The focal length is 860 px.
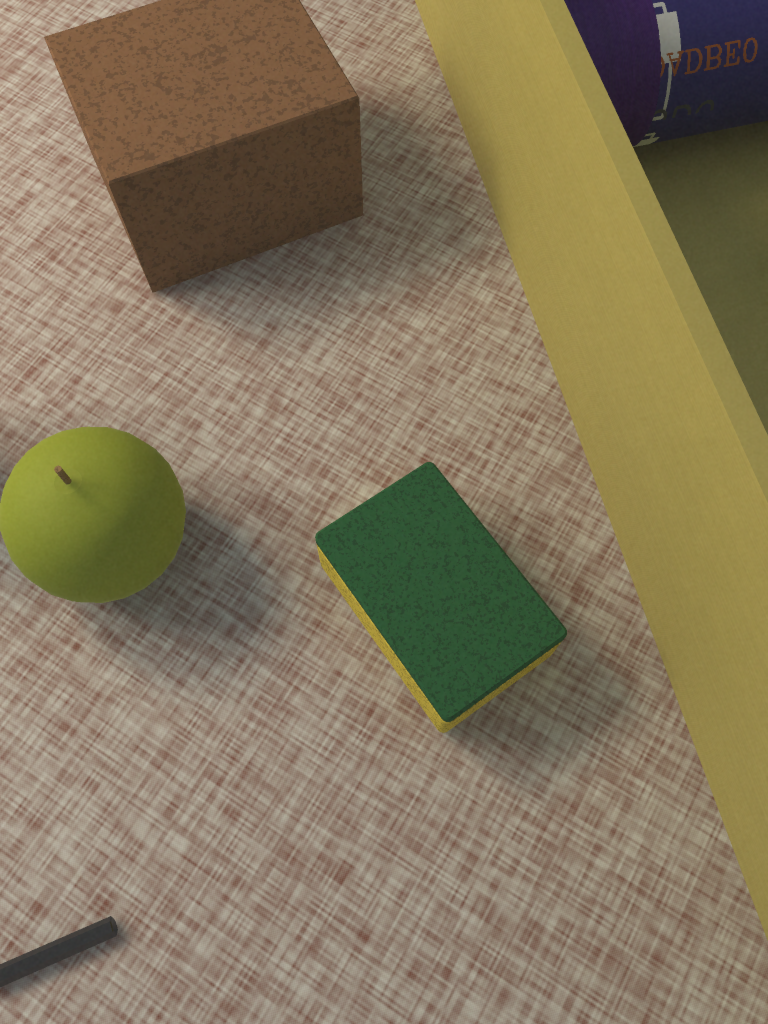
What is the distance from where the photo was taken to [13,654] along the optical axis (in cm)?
34.5

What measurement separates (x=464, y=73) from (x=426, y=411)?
0.177 m

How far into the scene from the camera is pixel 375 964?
30.3 cm

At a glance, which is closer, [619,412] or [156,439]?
[619,412]

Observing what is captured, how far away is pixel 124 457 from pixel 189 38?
0.640ft

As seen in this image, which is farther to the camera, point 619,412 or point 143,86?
point 143,86

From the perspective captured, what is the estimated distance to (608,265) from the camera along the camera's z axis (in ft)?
1.013

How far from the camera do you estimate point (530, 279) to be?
39.8 centimetres

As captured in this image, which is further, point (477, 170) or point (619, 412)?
point (477, 170)

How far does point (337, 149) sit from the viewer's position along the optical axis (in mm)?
382

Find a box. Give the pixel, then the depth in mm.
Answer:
(214, 128), 355 mm

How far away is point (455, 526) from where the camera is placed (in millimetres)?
330

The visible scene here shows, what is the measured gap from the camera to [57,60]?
370mm

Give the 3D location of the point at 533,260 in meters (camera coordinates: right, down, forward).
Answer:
(0.067, -0.113, 0.388)

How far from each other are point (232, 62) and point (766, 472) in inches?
11.01

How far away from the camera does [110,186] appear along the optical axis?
13.63 inches

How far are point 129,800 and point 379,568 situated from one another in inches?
5.04

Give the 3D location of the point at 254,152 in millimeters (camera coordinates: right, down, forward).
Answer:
(-54, -151, 363)
